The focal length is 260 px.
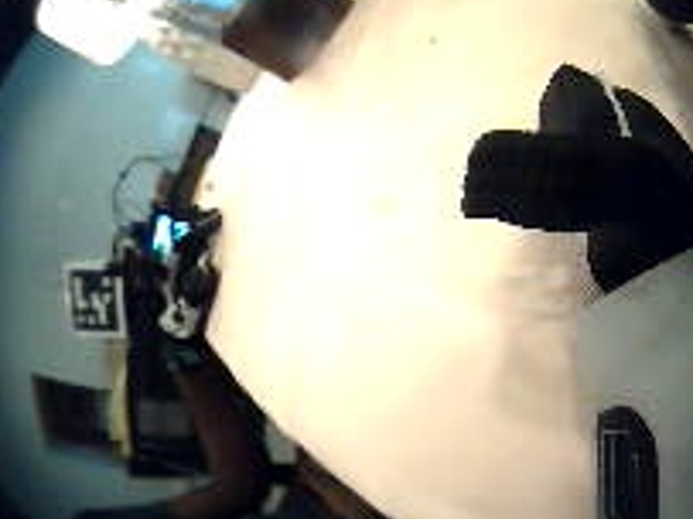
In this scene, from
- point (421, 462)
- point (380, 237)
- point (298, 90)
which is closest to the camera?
point (421, 462)

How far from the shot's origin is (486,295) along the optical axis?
0.206ft

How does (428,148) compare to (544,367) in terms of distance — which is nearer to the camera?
(544,367)

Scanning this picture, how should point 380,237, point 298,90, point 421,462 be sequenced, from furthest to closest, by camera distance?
point 298,90 → point 380,237 → point 421,462

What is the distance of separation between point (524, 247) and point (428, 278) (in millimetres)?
30

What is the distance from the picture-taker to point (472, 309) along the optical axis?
0.07 meters

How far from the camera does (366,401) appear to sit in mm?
90

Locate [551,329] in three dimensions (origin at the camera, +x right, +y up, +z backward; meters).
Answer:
(0.047, -0.016, -0.048)

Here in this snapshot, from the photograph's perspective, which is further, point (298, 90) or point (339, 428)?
point (298, 90)

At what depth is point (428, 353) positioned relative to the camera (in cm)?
7.4

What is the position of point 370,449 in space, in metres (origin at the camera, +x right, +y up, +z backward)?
(0.006, -0.071, -0.085)

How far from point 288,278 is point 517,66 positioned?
142 millimetres

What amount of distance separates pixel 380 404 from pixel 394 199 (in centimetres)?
7.4

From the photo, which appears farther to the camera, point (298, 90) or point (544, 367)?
point (298, 90)

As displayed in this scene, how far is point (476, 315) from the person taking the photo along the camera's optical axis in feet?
0.21

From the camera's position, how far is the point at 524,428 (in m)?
0.05

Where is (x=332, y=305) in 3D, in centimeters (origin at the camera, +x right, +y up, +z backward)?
(-0.6, -2.0, -11.4)

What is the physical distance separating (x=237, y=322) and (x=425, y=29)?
0.23m

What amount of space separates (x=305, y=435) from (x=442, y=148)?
0.14 metres

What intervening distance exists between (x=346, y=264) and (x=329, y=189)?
0.141ft

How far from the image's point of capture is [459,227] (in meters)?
0.07

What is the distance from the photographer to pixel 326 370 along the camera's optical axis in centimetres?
11.1

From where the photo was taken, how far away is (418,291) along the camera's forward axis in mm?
80
